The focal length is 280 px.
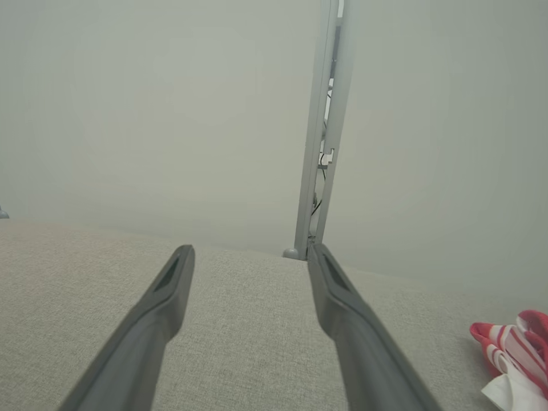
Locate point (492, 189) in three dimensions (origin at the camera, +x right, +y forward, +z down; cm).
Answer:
(45.7, 62.9, -3.3)

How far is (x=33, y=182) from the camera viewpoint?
76.6 cm

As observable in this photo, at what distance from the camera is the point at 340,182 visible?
0.68 metres

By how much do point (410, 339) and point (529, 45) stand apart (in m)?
0.60

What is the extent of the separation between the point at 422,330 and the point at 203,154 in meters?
0.57

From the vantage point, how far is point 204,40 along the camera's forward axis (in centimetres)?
62.5

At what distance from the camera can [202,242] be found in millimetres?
754

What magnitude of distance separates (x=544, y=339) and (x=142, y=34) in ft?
2.71

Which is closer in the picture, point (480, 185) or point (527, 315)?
point (527, 315)

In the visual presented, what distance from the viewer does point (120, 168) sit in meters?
0.72

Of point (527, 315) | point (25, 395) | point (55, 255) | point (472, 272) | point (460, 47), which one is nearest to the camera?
point (25, 395)

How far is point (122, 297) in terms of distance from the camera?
0.998 ft

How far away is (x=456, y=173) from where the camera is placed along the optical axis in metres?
0.63

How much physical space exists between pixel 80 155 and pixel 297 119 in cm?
58.5

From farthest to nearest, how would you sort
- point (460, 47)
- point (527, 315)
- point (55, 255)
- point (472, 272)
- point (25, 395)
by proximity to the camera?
point (472, 272) → point (460, 47) → point (55, 255) → point (527, 315) → point (25, 395)

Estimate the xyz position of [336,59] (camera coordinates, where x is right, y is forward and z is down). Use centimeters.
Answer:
(12.9, 62.6, -30.5)

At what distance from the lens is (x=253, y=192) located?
0.70 meters

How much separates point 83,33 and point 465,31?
812mm

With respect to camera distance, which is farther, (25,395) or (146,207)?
(146,207)

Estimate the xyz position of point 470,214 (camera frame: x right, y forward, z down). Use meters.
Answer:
(0.428, 0.649, 0.022)

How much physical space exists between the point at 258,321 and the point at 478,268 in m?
0.62

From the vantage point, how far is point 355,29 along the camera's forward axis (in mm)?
592

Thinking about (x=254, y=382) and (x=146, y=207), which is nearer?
(x=254, y=382)
